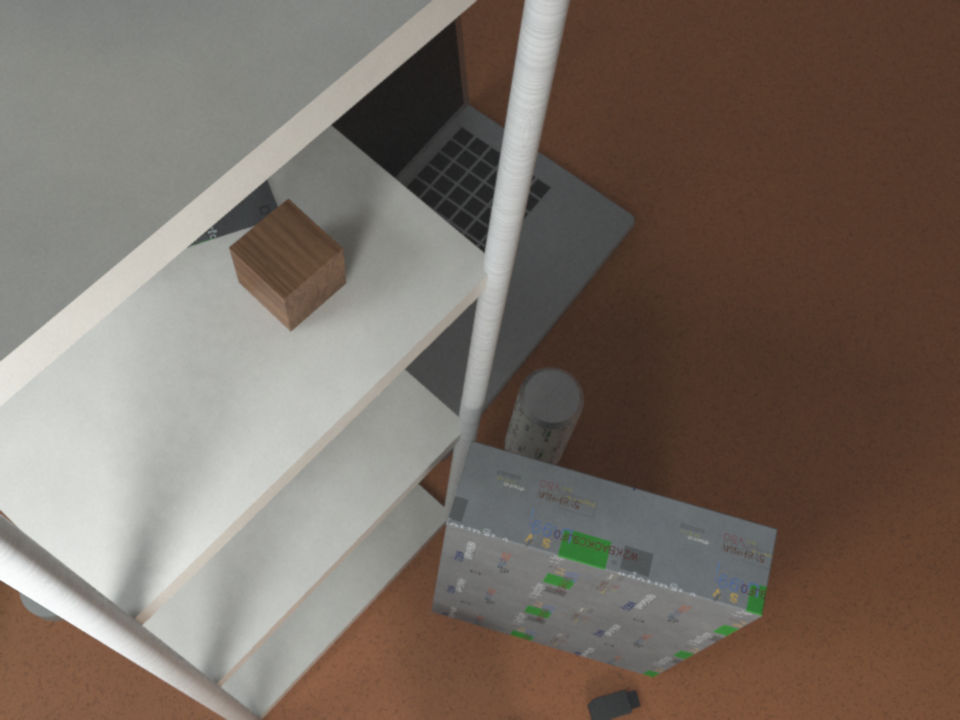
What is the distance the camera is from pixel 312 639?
946mm

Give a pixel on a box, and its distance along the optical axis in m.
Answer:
(596,564), 0.686 m

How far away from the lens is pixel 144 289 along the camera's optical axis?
20.96 inches

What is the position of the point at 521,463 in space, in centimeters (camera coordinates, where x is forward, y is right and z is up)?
(70.7, 2.6, -6.4)

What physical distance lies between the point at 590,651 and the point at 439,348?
306 millimetres

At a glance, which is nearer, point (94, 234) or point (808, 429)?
point (94, 234)

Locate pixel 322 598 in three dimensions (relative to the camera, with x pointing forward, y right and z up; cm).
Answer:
(96.0, -13.3, -20.1)

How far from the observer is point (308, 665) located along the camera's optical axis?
93.8cm

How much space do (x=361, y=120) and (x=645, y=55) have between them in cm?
36.8

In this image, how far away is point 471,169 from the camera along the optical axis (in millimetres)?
1132

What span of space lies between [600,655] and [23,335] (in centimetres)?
75.3

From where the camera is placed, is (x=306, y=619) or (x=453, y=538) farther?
(x=306, y=619)

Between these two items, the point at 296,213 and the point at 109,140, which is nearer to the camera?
the point at 109,140

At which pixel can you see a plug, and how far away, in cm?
(613, 705), 94.9 cm

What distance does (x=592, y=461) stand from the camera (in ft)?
3.410

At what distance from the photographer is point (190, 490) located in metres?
0.498

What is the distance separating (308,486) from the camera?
0.749 m

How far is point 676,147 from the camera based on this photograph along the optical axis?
3.849 feet

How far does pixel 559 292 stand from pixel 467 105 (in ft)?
0.741
